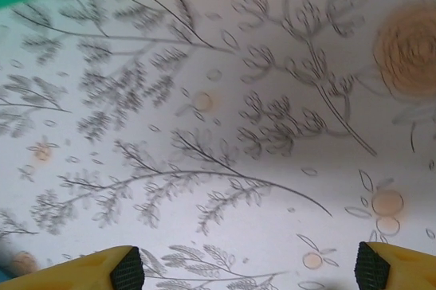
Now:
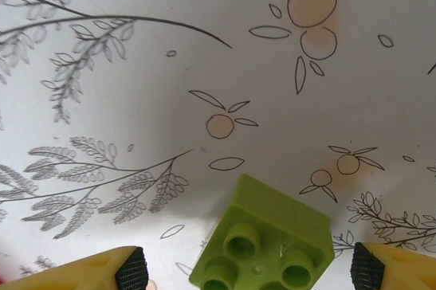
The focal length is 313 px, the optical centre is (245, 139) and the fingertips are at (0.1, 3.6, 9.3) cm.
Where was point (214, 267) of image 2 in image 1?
out of view
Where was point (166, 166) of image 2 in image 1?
[267, 278]
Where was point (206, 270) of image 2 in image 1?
out of view
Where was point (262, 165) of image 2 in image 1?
out of view
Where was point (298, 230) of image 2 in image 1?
out of view
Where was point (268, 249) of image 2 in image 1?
out of view
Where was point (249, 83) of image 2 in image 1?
[338, 238]
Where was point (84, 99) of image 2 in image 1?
[223, 223]
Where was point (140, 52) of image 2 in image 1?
[270, 204]
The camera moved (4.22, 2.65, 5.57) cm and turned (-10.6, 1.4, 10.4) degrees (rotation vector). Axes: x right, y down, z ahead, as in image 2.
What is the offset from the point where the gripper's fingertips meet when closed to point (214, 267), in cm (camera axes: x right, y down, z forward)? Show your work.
Match in image 1: out of view, so can't triangulate
Estimated depth ≈ 8.8 cm
Right of the camera = (x − centre x) × depth ÷ focal length = (214 − 245) × 8.8 ÷ 313 = -0.9 cm
Down from the camera = (y − centre y) × depth ÷ focal length = (267 − 139) × 8.8 ÷ 313 = 3.6 cm
Offset = (right, down, depth) − fingertips = (-0.9, 3.6, 8.8) − (0.1, 3.6, 9.3) = (-1.0, 0.0, -0.5) cm
If I closed now, would that point be between the fingertips? yes
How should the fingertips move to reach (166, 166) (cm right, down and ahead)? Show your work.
Match in image 1: (267, 278)
Lens distortion: small
Without the rotation = (267, 278) rotated by (10.6, -1.4, -10.4) degrees = (276, 208)
Disparity in x = 276 − 166 = 110 px
Pixels from centre = 276 − 245 = 31 px
Depth = (focal length × move right − pixels from centre × move ahead) ÷ disparity = (313 × 4.22 − 31 × 5.57) ÷ 110 = (1320.86 − 172.67) ÷ 110 = 1148.19 ÷ 110 = 10.4 cm
Right of the camera = (x − centre x) × depth ÷ focal length = (166 − 245) × 10.4 ÷ 313 = -2.6 cm
Down from the camera = (y − centre y) × depth ÷ focal length = (166 − 139) × 10.4 ÷ 313 = 0.9 cm
Offset = (right, down, depth) − fingertips = (-2.6, 0.9, 10.4) − (0.1, 3.6, 9.3) = (-2.7, -2.7, 1.1) cm
If I closed now, would that point be between the fingertips? no
